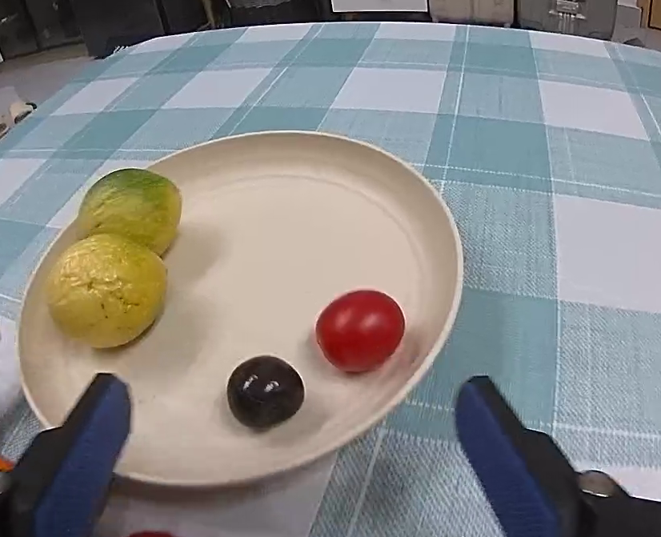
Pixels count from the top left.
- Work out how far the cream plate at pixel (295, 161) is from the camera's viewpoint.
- Roughly 27.9 cm.
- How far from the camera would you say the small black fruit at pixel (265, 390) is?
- Roughly 16.7 cm.
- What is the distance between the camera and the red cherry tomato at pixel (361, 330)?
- Roughly 17.5 cm.
